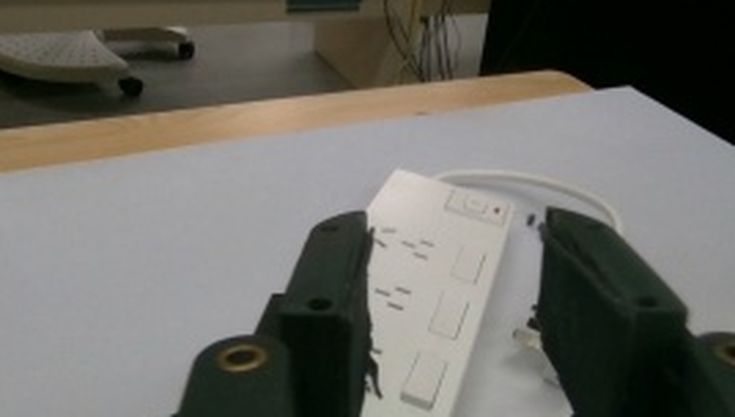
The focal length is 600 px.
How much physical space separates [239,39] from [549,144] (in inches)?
73.59

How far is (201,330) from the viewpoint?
299 millimetres

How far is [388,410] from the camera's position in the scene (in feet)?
0.798

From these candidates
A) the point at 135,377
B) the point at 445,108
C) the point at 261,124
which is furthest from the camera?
the point at 445,108

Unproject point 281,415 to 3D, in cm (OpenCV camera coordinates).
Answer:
(-0.9, 2.1, 6.0)

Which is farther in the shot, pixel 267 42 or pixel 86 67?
pixel 267 42

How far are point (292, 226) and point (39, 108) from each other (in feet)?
4.951

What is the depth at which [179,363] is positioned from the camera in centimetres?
28.1

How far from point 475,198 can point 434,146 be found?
0.369 ft

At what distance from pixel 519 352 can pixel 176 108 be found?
1.566m

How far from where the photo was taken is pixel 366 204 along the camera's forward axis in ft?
1.329

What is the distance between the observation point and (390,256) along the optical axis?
0.324 meters

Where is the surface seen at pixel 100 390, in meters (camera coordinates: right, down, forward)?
(-0.117, 0.080, 0.265)

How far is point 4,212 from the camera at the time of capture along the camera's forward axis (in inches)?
14.01

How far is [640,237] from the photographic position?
41.1 cm

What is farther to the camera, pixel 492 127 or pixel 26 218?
pixel 492 127

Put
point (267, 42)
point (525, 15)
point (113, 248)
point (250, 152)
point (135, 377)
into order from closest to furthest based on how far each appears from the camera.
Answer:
point (135, 377) → point (113, 248) → point (250, 152) → point (525, 15) → point (267, 42)

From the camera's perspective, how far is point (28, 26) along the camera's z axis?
1275 mm

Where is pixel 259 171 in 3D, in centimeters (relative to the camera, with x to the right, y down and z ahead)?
(-7.5, -2.6, 42.1)

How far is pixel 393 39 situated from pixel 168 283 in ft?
4.760

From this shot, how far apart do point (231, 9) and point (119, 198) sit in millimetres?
1167

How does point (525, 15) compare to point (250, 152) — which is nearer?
point (250, 152)

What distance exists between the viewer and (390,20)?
162.3 centimetres
